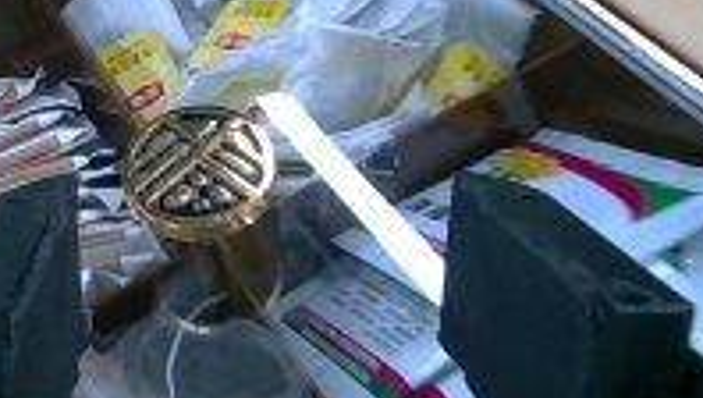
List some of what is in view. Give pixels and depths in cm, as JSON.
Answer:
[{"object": "brass knob", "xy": [200, 172], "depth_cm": 15.9}]

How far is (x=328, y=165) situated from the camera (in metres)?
0.205

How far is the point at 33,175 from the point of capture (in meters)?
0.210

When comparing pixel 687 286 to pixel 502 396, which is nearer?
pixel 502 396

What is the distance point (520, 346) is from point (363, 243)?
0.130m

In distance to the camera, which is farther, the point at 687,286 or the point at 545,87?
the point at 545,87

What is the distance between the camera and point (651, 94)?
0.222m

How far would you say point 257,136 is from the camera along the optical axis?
0.165 m

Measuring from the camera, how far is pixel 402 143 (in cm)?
21.3

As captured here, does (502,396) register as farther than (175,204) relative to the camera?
No

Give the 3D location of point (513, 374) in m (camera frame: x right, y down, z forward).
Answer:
(0.016, 0.018, 0.087)

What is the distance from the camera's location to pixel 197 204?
155 mm

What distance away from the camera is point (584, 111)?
0.799 ft

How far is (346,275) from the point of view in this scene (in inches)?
8.42

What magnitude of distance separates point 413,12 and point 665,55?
0.223 feet

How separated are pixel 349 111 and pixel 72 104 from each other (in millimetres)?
85

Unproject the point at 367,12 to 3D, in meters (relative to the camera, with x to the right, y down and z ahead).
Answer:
(0.004, -0.057, 0.240)
